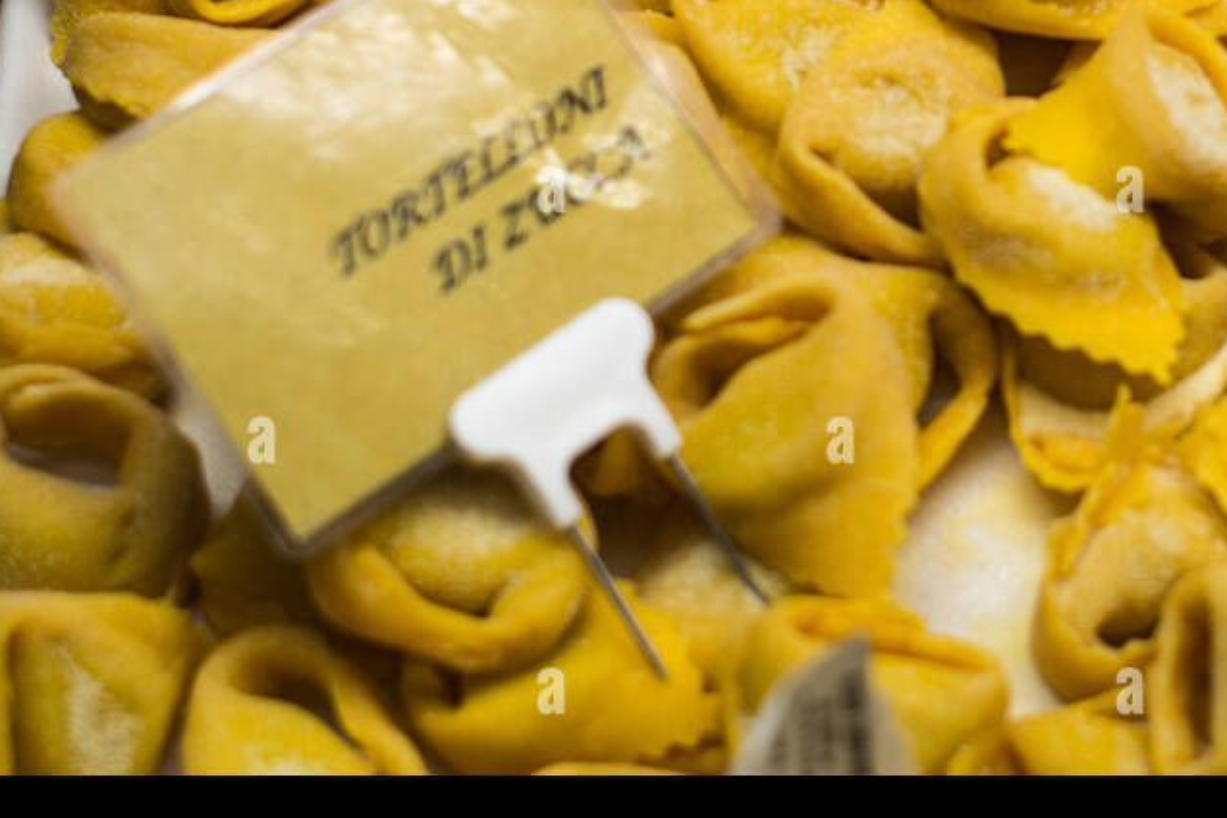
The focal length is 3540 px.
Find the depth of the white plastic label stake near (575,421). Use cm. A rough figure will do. About 58 centimeters.
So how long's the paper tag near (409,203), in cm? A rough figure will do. About 9 centimeters.
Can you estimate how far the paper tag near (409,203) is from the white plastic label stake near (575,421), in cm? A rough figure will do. About 4 centimeters.
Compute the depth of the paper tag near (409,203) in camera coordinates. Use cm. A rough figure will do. About 58 centimeters.
